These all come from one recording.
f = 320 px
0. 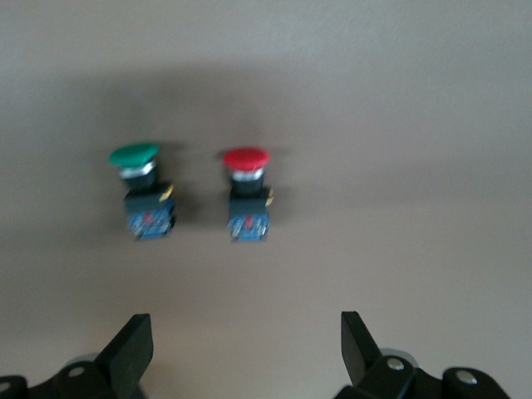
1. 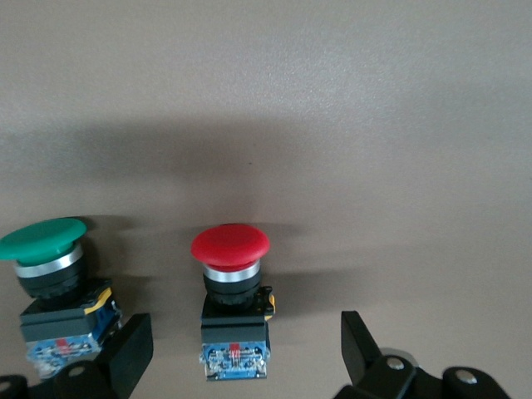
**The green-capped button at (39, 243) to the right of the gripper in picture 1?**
nope

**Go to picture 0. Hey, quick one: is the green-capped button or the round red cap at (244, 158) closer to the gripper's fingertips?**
the round red cap

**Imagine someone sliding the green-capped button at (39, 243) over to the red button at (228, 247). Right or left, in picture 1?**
right

